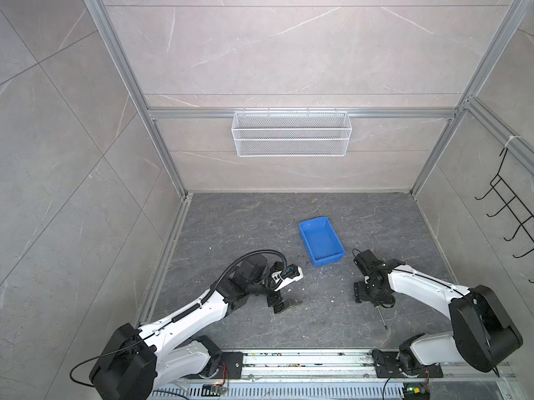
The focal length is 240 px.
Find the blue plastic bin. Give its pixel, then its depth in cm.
(323, 245), 104.1 cm
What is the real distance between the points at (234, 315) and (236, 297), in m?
0.310
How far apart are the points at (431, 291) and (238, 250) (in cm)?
71.9
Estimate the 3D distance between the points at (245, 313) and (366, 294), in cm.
42.2
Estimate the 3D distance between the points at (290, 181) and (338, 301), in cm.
61.2
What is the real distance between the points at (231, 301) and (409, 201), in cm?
100.8
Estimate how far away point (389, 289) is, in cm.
63.9
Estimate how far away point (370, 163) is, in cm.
114.4
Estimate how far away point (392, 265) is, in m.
0.651
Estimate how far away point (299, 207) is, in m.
1.178
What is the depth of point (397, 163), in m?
1.154
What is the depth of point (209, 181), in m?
1.223
